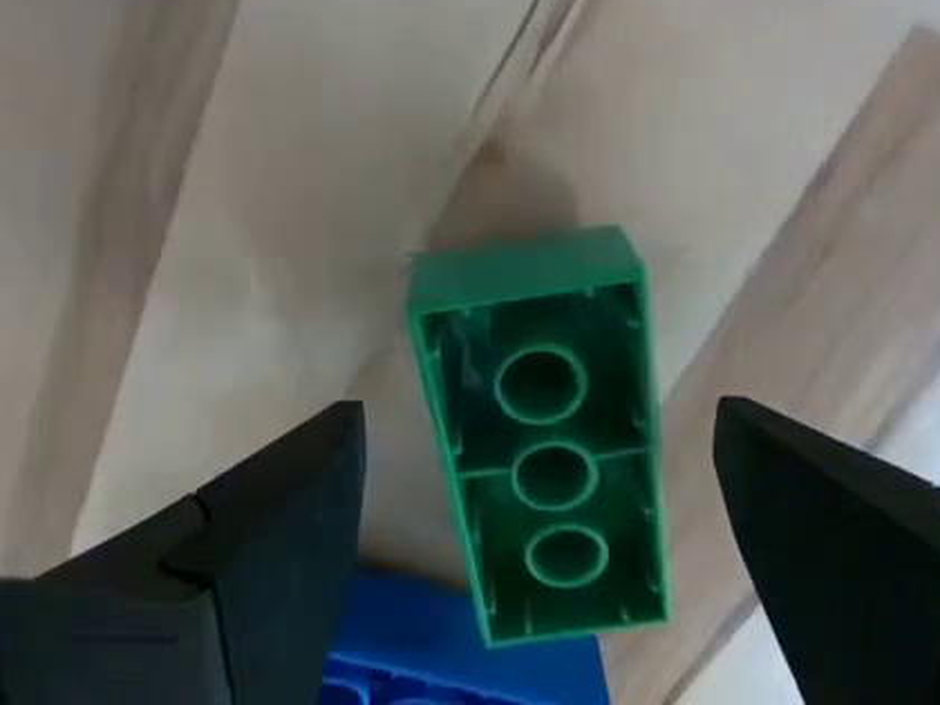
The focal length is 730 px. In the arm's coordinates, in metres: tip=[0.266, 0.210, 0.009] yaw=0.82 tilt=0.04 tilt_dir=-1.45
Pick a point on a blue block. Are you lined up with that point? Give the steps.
Blue block: at (412, 659)
Where the gripper would land: (550, 427)
Gap right in the image: about -0.022 m
Gap up in the image: about -0.045 m
Image right, in the arm's axes = (cos(yaw), sin(yaw)) = (cos(0.82), sin(0.82)) = (0.682, 0.731)
Image up, in the arm's axes = (-sin(yaw), cos(yaw)) = (-0.731, 0.682)
Move = gap right * image right + gap up * image up = -0.022 * (0.682, 0.731) + (-0.045) * (-0.731, 0.682) = (0.018, -0.047) m
Target = tip + move = (0.266, 0.210) + (0.018, -0.047) = (0.284, 0.163) m
Distance to move = sqrt(0.018^2 + (-0.047)^2) = 0.050 m
Lined up (within 0.02 m)? 0.050 >= 0.02, so no
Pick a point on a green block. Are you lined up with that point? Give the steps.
Green block: at (527, 312)
Where the gripper would land: (550, 427)
Gap right in the image: about -0.004 m
Gap up in the image: about 0.019 m
Image right, in the arm's axes = (cos(yaw), sin(yaw)) = (cos(0.82), sin(0.82)) = (0.682, 0.731)
Image up, in the arm's axes = (-sin(yaw), cos(yaw)) = (-0.731, 0.682)
Move = gap right * image right + gap up * image up = -0.004 * (0.682, 0.731) + 0.019 * (-0.731, 0.682) = (-0.017, 0.010) m
Target = tip + move = (0.266, 0.210) + (-0.017, 0.010) = (0.249, 0.220) m
Distance to move = sqrt((-0.017)^2 + 0.010^2) = 0.01972 m
Lined up (within 0.02 m)? 0.01972 < 0.02, so yes
